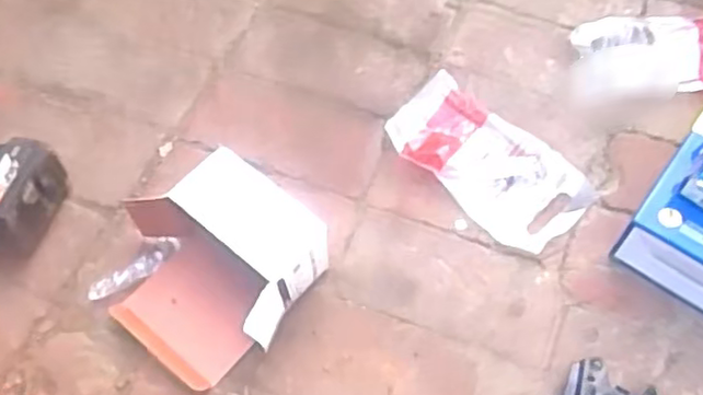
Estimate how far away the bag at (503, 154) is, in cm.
82.8
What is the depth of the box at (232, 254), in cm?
72.5
